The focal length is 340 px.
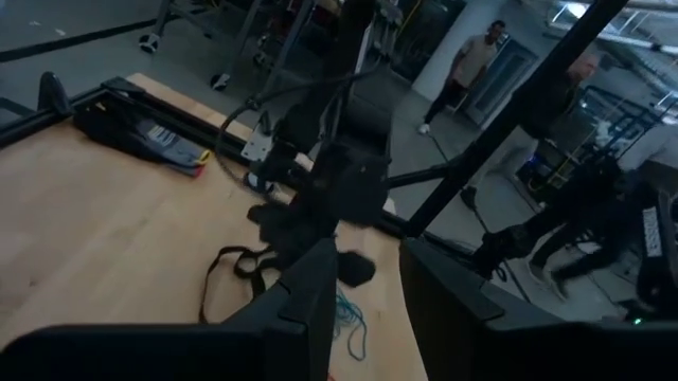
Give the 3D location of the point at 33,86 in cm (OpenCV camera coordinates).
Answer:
(-155.8, -54.4, 171.9)

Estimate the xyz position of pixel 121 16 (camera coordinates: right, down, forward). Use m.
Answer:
(-1.879, -1.517, 2.899)

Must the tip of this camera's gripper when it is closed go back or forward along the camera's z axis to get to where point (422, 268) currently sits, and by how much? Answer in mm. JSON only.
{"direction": "back", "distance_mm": 23}

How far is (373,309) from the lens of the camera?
1.995 ft

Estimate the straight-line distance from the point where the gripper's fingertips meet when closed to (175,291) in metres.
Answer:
0.416

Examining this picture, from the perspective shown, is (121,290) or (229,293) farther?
(229,293)

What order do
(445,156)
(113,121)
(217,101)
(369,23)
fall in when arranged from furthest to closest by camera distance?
(445,156) > (217,101) > (113,121) > (369,23)

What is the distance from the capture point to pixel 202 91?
261.8cm

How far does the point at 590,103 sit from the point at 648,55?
0.736 meters

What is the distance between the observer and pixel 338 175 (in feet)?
1.136

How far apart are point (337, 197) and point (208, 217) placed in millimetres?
324

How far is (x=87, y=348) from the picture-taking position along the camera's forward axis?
1.38 inches

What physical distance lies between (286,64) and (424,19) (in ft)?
9.212

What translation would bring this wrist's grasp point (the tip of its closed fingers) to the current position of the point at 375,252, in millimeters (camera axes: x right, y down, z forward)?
(65, 110, 643)

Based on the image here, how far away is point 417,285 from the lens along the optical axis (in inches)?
3.54

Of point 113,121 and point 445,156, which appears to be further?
point 445,156

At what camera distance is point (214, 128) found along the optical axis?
771mm

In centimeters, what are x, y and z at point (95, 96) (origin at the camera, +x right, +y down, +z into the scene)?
(-46.1, -18.2, 63.8)

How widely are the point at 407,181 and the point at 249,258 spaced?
0.384 meters

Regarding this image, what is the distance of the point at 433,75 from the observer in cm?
509.9

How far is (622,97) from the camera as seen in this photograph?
167.99 inches

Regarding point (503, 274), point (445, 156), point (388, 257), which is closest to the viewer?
point (388, 257)

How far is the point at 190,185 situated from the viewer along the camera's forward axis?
0.611 metres

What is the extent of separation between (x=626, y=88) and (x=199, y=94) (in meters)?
4.963

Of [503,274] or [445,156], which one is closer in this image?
[503,274]

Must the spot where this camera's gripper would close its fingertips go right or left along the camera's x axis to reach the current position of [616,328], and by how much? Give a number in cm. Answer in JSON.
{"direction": "right", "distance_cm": 1.9}

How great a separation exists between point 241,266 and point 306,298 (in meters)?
0.492
